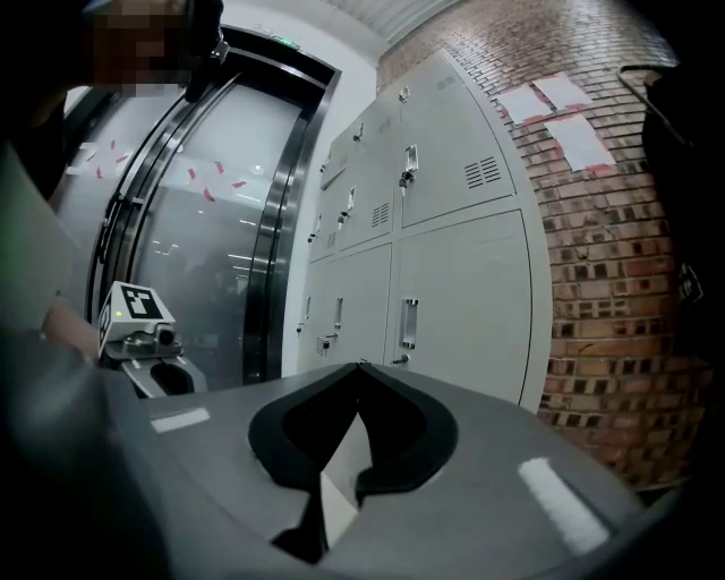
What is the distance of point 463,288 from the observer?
0.906 feet

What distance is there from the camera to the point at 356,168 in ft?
2.101

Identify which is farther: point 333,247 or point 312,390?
point 333,247

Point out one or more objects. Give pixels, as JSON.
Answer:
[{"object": "brick wall", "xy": [612, 284]}]

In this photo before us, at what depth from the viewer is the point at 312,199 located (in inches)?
35.07

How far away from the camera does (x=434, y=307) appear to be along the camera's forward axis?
316 mm

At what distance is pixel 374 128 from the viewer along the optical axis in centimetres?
58.8

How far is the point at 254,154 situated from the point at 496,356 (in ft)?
4.959

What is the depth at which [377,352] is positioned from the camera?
41.2 cm

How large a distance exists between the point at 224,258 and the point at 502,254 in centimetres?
113.9

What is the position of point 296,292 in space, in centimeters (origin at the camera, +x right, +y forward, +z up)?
(-33.5, 82.7, -3.0)

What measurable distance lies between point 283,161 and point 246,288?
0.883 metres

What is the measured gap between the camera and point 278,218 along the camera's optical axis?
937 millimetres

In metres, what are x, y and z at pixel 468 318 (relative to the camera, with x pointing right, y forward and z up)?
(0.179, 0.262, -0.055)

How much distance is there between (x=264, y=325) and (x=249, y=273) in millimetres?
313

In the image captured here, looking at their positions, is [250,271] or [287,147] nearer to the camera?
[250,271]

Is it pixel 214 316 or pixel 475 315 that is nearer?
pixel 475 315

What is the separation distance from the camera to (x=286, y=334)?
785 mm
